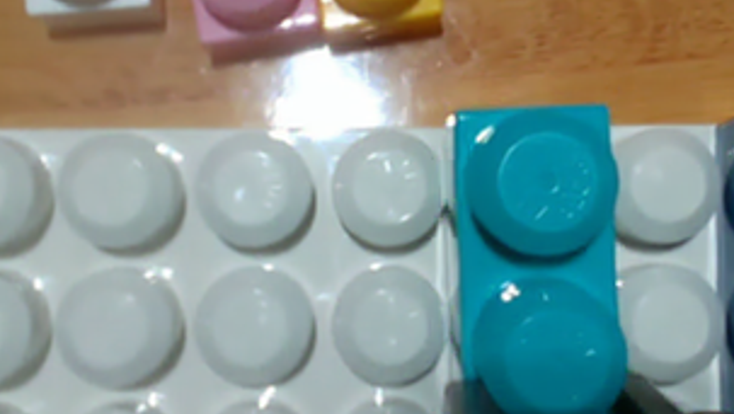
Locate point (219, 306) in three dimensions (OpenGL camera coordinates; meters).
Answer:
(-0.031, -0.021, -0.231)

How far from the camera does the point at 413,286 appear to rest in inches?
8.93

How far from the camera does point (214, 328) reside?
231mm

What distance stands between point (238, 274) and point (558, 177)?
0.078 m

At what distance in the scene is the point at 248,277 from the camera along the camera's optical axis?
23.1 cm

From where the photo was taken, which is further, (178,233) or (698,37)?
(698,37)

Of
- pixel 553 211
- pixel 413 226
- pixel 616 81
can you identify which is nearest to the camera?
pixel 553 211

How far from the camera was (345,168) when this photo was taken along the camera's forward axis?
0.228 metres

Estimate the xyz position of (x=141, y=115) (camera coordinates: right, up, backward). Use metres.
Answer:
(-0.060, 0.025, -0.292)

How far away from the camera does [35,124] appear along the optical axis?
0.292 metres

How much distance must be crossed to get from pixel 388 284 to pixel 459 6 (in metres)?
0.099

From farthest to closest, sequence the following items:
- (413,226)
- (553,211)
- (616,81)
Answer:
(616,81) → (413,226) → (553,211)

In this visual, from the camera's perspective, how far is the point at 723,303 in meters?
0.232

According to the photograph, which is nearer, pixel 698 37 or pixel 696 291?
pixel 696 291

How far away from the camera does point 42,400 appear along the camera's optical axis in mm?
241

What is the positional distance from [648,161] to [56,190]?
127 millimetres

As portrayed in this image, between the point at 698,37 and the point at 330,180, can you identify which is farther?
the point at 698,37

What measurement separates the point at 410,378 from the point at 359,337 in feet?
0.046

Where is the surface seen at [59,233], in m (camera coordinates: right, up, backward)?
(-0.068, -0.006, -0.243)

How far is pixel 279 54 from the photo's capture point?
29.3 centimetres

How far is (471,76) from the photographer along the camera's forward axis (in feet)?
0.958

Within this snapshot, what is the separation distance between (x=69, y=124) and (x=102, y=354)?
0.277ft

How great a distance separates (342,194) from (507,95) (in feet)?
0.269
